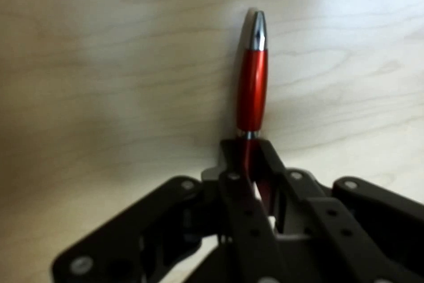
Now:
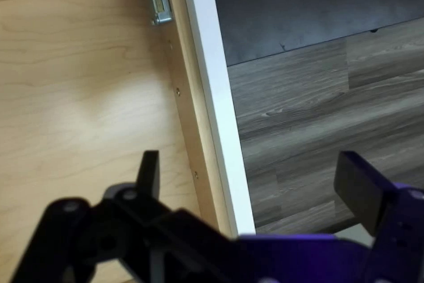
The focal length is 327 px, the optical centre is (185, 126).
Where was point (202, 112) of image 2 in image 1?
out of view
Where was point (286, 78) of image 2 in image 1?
out of view
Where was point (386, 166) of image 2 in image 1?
out of view
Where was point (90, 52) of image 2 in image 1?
out of view
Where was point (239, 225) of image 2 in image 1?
out of view
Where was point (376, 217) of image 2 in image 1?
on the gripper
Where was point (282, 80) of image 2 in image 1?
out of view
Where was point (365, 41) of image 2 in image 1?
out of view
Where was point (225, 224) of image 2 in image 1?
out of view
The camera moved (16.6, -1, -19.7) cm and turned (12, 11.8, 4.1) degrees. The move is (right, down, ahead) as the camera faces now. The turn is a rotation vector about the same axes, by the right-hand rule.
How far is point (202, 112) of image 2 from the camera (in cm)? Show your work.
In image 1: out of view, so can't triangulate
Estimated depth ≈ 31.4 cm
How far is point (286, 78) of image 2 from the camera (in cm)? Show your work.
In image 1: out of view, so can't triangulate
Estimated depth ≈ 123.5 cm
